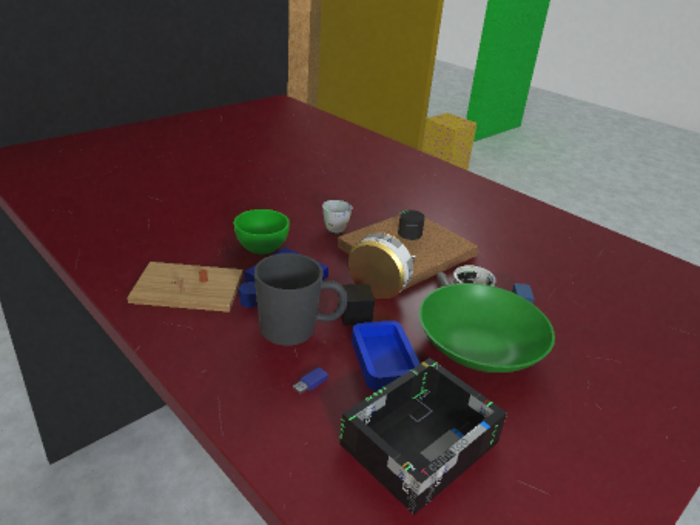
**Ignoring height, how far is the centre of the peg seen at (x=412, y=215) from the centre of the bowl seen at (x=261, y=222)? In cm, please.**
~22.8 cm

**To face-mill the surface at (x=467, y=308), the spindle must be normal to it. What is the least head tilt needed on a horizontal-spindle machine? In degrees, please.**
~52 degrees

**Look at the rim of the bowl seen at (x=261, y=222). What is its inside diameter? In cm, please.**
~7.5 cm

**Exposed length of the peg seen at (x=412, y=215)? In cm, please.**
~3.2 cm

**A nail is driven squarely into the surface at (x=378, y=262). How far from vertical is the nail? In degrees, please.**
~90 degrees

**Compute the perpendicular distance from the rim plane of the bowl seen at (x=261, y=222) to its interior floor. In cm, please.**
~3.7 cm

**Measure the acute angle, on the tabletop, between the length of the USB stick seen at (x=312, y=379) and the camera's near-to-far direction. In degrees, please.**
~41 degrees

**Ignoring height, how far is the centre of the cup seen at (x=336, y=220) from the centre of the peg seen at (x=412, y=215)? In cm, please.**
~11.9 cm

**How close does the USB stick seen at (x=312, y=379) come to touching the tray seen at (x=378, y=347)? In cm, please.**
~4.1 cm

